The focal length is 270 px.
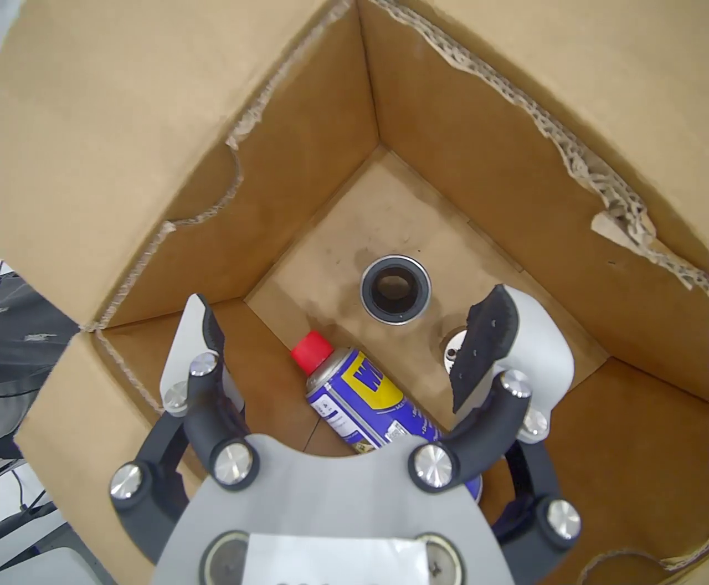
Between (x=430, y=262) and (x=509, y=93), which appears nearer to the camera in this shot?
(x=509, y=93)

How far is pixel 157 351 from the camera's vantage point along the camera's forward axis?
0.557ft

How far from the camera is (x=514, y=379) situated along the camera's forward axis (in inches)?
2.71

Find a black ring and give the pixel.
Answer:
[395, 288]

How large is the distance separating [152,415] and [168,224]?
4.24 inches

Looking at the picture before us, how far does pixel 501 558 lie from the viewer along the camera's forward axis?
45 millimetres

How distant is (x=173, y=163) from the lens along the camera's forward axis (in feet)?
0.386

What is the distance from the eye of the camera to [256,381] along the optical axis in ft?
0.747

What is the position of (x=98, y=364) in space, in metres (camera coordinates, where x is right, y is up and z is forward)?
(-0.137, -0.044, 0.141)

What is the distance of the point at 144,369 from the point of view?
0.155 m

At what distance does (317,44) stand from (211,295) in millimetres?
195

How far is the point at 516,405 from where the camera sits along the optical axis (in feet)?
0.213

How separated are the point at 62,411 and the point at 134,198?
5.57 inches

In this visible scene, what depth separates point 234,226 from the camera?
0.576ft

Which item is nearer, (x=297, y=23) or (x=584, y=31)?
(x=584, y=31)

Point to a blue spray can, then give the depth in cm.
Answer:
(354, 394), 21.1 cm

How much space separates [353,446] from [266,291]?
0.171 metres

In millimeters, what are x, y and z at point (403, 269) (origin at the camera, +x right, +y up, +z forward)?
(42, 10, 188)
